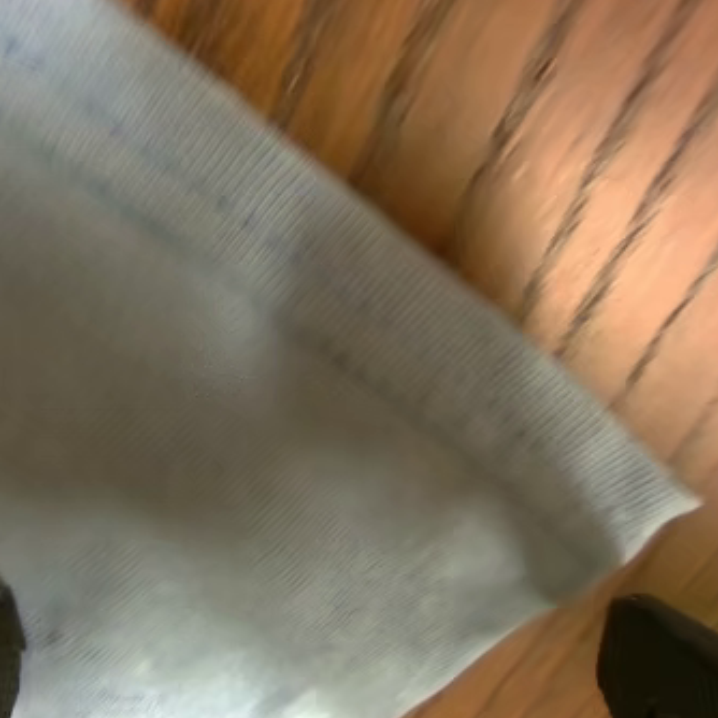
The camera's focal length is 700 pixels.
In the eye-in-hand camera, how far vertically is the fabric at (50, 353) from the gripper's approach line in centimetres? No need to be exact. up: 4
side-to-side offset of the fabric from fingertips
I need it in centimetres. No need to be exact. left: 3
